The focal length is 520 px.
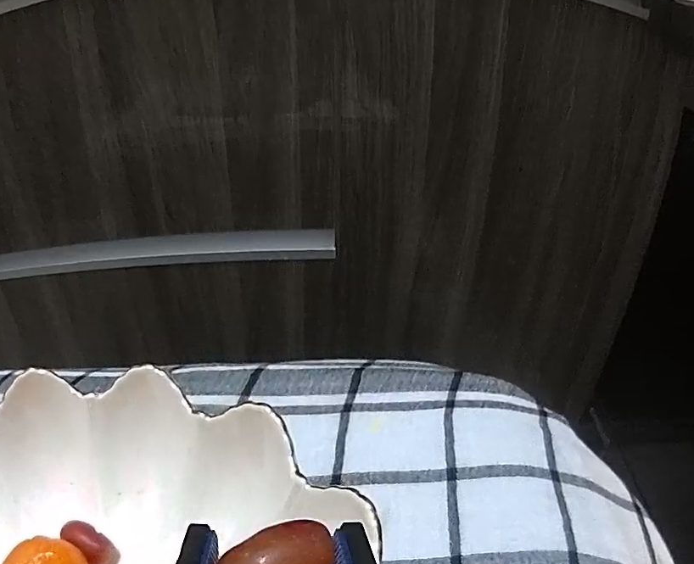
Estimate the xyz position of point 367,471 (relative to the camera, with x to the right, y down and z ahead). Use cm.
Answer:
(1.3, 10.1, 26.8)

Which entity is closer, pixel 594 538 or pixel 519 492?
pixel 594 538

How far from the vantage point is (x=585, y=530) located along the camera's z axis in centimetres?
23.2

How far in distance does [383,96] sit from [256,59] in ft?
0.442

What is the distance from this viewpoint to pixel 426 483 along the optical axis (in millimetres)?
261

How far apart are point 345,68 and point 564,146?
10.42 inches

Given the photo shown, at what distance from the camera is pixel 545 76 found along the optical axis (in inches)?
20.74

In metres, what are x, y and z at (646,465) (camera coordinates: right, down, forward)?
(0.440, 0.232, 0.631)

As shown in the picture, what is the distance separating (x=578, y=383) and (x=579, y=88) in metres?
0.450

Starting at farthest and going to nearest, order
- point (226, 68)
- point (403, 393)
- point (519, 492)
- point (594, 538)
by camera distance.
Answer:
point (226, 68), point (403, 393), point (519, 492), point (594, 538)

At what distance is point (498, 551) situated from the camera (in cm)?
22.5

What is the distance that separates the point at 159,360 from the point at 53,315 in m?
0.166

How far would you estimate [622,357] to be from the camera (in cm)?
66.1

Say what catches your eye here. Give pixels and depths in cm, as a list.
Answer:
- small red fruit (89,544): 19.5 cm
- blue-and-white checked cloth (505,493): 25.4 cm

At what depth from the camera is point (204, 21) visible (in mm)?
474

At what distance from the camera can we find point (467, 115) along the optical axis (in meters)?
0.551

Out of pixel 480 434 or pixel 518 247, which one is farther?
pixel 518 247

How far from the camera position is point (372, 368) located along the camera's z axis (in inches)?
13.08
